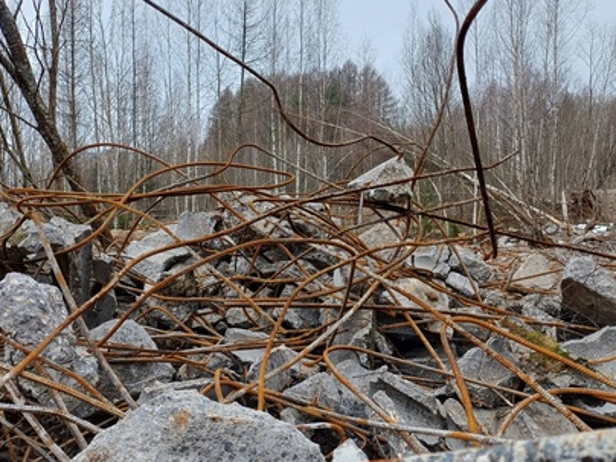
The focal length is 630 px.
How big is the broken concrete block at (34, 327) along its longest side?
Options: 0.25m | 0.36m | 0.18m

0.36m

